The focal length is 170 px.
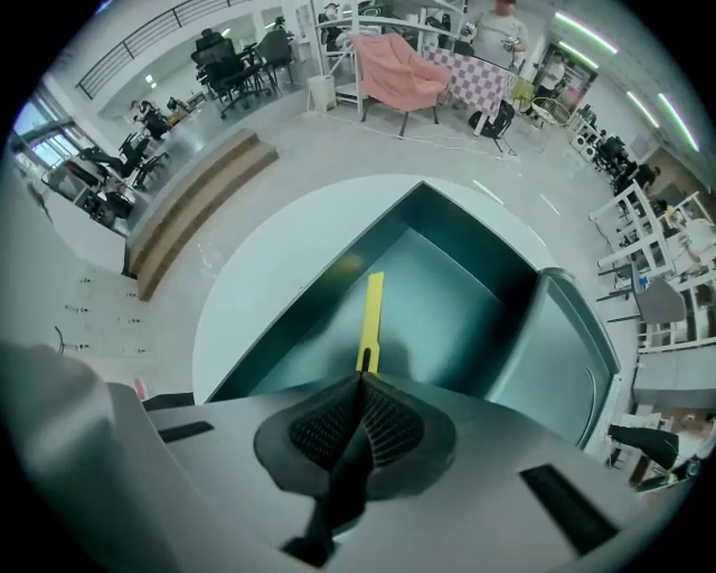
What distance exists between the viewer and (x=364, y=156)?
125.4cm

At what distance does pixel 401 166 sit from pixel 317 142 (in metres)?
0.905

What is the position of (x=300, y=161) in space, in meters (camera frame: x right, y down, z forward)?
(-0.578, -1.184, 1.266)

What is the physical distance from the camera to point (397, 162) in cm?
122.3

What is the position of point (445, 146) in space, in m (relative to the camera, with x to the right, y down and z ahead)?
(0.830, -1.475, 1.299)

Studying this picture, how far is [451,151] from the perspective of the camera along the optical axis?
1.277 m

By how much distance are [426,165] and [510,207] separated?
0.835 metres

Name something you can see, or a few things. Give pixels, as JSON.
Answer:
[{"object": "utility knife", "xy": [371, 313]}, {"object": "box", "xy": [465, 294]}]

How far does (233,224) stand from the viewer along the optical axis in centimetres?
110.8

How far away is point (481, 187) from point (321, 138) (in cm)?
162.0

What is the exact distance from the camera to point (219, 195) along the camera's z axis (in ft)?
3.627

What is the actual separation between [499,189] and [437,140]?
80.8 cm

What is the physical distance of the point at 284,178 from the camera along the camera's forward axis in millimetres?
1214

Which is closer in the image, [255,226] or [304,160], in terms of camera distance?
[255,226]

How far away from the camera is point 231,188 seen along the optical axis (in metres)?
1.147

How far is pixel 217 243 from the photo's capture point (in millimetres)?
1068
